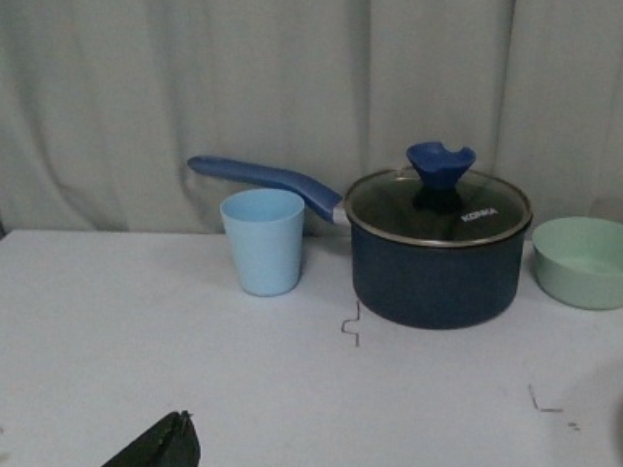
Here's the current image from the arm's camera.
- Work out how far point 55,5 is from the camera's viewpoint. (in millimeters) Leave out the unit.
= 616
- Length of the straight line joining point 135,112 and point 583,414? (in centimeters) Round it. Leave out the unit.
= 48
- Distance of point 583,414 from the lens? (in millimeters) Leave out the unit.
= 451
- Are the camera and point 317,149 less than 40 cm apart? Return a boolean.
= False
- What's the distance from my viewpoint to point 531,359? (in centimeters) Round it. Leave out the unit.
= 52
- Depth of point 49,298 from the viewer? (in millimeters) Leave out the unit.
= 643
